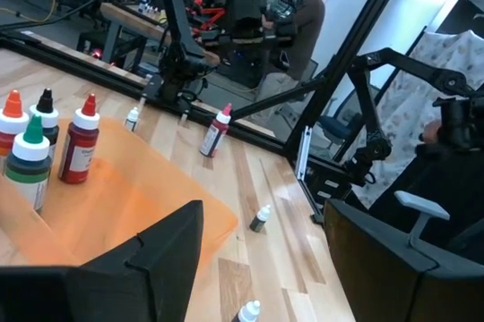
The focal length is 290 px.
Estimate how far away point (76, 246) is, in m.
0.31
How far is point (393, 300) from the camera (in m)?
0.07
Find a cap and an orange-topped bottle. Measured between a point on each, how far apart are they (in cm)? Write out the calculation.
Cap: pixel (31, 146), depth ≈ 26.3 cm
Orange-topped bottle: pixel (11, 119), depth ≈ 27.9 cm
Gap across the image ≈ 4.2 cm
Depth gap = 27.9 - 26.3 = 1.6 cm
Distance = sqrt(gap across the image^2 + depth gap^2) = sqrt(4.2^2 + 1.6^2) = 4.5 cm
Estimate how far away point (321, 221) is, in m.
0.60
